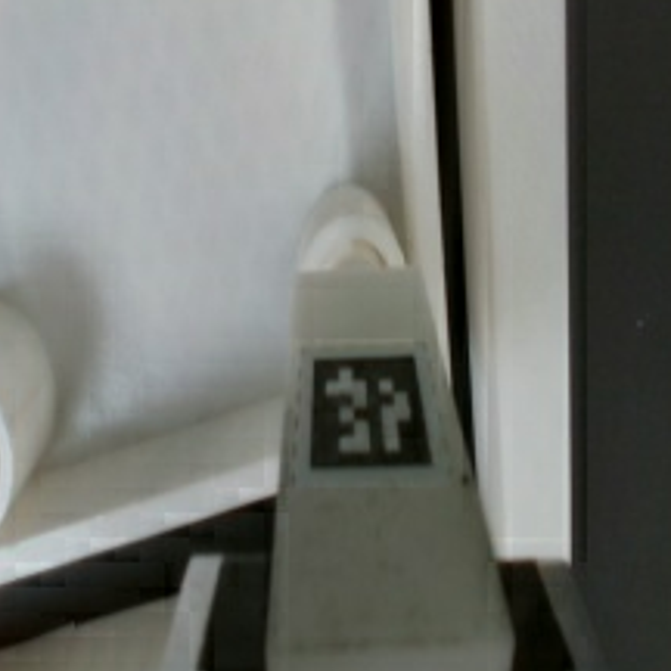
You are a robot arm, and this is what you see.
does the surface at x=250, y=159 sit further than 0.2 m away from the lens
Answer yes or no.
no
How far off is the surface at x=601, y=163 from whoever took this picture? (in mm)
roughly 160 mm
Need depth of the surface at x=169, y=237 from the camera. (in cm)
roughly 15.8 cm
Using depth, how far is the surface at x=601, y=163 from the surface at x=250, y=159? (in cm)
roughly 11.4 cm
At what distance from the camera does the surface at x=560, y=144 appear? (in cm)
roughly 12.9 cm
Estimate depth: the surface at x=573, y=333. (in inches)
roughly 6.7 in
